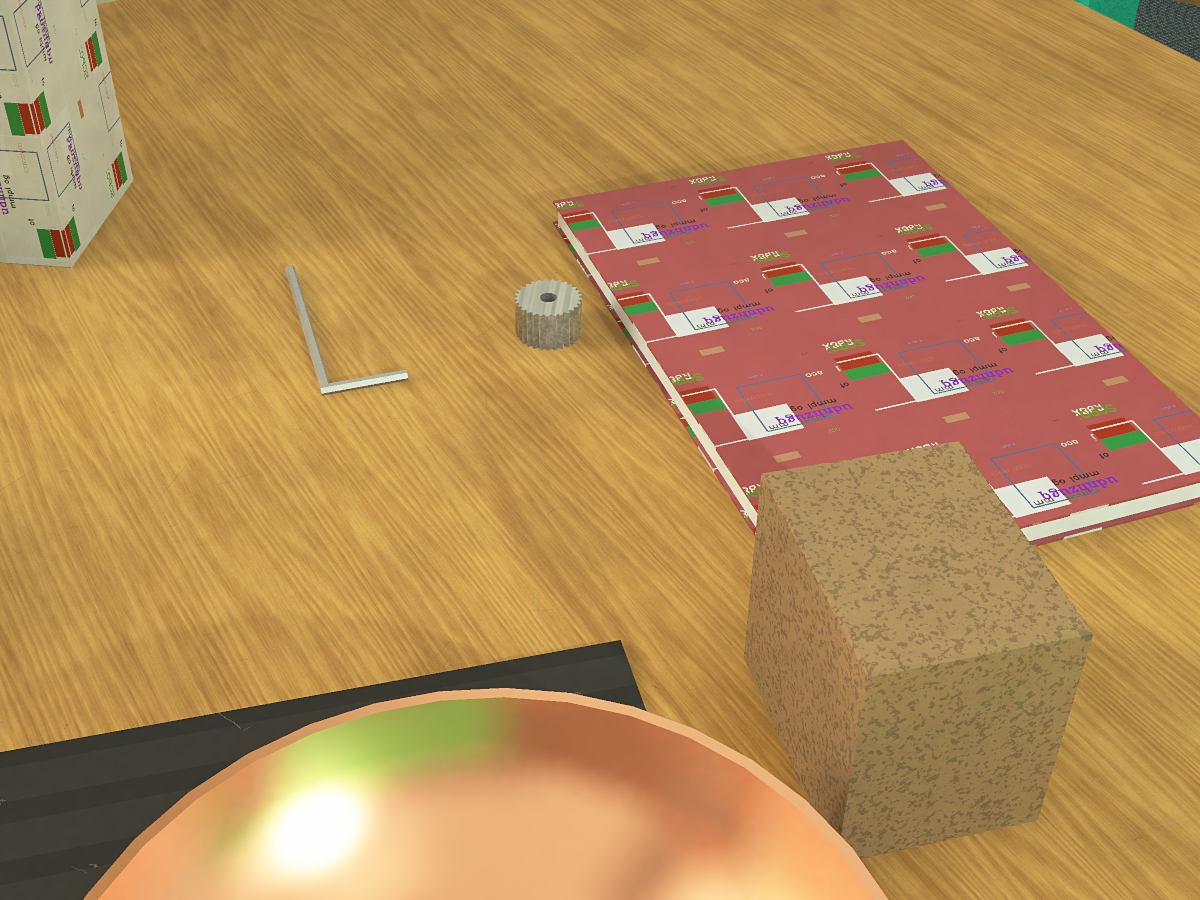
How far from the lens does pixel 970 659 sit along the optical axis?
0.35 m

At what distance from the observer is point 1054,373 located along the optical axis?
540mm

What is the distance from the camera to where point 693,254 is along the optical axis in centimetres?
59.9

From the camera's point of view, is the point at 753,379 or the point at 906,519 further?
the point at 753,379

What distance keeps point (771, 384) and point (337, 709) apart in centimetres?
19.4

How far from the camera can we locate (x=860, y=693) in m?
0.35

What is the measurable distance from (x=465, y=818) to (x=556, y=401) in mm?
199

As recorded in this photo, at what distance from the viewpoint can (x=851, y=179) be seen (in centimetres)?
64.6

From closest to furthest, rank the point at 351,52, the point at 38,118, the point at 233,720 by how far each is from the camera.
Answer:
1. the point at 233,720
2. the point at 38,118
3. the point at 351,52

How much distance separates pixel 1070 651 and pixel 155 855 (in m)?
0.21

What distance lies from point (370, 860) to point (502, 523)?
0.480 feet

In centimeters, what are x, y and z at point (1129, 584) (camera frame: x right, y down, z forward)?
(16.3, 4.1, 47.3)

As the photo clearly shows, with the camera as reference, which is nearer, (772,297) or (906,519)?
(906,519)

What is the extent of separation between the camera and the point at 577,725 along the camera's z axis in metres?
0.37

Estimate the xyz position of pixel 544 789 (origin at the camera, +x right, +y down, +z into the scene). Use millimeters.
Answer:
(-14, 83, 377)

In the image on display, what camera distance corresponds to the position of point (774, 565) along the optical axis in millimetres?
404

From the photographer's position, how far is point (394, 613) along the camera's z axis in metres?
0.46
